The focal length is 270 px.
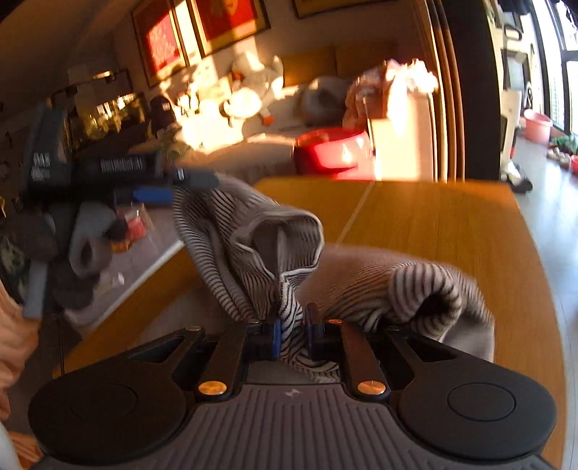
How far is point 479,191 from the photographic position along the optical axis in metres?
0.38

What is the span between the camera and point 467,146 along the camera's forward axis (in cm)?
106.0

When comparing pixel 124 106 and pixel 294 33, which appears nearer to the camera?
pixel 294 33

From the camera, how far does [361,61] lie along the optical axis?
1.32 metres

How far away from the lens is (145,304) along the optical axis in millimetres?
334

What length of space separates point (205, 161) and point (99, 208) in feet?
4.58

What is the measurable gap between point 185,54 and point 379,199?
2436 mm

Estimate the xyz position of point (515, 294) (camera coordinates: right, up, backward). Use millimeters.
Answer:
(228, -50, -201)

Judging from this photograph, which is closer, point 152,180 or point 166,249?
point 152,180

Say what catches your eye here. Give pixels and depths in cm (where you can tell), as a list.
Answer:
- orange-brown wooden table (451,224): 32.2 cm
- grey-and-white striped knitted garment (274,250)

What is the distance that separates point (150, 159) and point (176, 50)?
259.7 cm

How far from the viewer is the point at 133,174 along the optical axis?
168 millimetres

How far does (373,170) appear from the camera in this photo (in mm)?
764

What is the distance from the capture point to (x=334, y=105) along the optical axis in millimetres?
1337

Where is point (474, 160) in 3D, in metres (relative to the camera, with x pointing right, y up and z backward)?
(0.930, 0.431, -1.093)

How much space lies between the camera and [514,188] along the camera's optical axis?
1.25 m

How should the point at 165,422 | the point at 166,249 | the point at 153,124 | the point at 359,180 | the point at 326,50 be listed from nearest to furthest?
the point at 165,422 < the point at 359,180 < the point at 166,249 < the point at 326,50 < the point at 153,124

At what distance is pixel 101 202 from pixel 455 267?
0.35m
